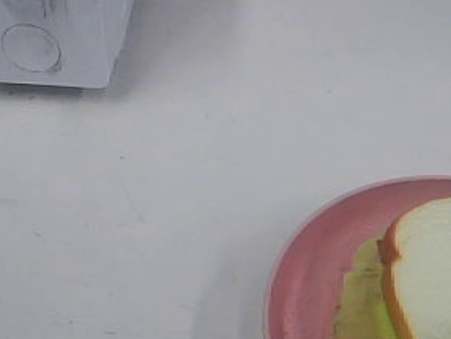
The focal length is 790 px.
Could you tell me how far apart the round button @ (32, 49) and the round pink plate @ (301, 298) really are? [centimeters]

About 23.3 cm

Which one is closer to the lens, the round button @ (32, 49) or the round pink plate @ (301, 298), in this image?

The round pink plate

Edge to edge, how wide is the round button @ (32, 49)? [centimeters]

About 3.6 cm

